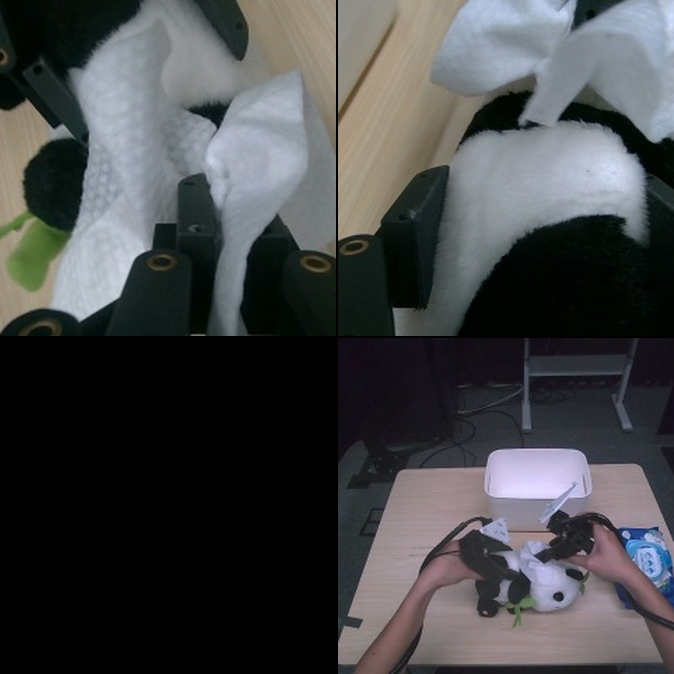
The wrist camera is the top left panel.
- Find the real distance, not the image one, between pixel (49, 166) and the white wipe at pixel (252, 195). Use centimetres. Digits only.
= 9.0
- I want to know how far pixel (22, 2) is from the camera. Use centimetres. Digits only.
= 11.3
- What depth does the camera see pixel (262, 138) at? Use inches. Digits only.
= 3.5
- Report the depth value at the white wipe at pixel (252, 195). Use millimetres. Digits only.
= 87
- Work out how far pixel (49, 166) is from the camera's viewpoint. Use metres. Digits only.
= 0.146
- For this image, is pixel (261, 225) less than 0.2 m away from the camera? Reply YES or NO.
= YES
